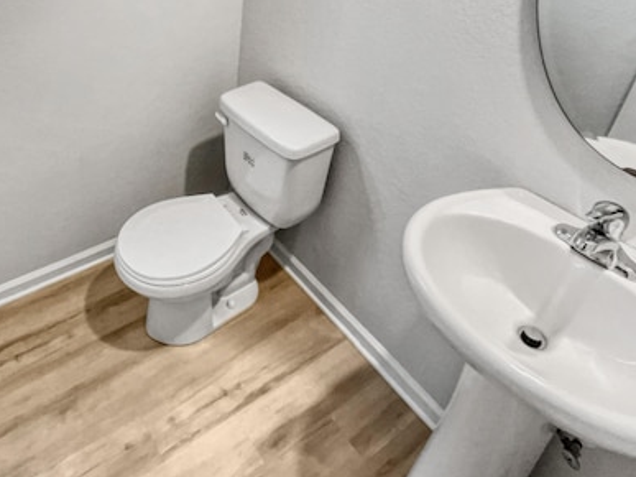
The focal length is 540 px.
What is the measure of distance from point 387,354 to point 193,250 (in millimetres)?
698

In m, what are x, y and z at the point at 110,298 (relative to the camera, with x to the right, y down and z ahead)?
(-0.72, 0.20, 1.86)

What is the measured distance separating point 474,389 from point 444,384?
0.48 m

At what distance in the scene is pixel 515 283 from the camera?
117 cm

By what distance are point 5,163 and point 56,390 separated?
68 cm

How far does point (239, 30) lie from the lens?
1.79m

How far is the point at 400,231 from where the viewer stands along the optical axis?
1.56 metres

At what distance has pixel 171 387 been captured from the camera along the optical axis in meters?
1.66

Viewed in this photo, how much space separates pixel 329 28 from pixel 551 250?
82 cm

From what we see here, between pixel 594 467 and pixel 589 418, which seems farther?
pixel 594 467

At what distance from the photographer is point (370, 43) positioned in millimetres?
1376

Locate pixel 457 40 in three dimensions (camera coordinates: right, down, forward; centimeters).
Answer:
(31, -44, 119)

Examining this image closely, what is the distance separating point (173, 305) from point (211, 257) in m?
0.22

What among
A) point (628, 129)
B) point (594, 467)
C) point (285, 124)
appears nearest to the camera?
point (628, 129)

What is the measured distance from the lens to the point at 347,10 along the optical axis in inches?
54.9

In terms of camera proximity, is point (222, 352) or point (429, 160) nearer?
point (429, 160)

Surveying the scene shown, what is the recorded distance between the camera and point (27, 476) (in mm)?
1420

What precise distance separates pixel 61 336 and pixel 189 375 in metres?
0.44

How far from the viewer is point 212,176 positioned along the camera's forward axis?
2.09 m

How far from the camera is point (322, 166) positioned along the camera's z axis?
64.0 inches

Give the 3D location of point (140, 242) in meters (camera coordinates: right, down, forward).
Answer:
(-0.52, 0.01, 1.55)

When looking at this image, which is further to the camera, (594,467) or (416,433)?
(416,433)

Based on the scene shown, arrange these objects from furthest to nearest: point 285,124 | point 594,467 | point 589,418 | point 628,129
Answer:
point 285,124 → point 594,467 → point 628,129 → point 589,418
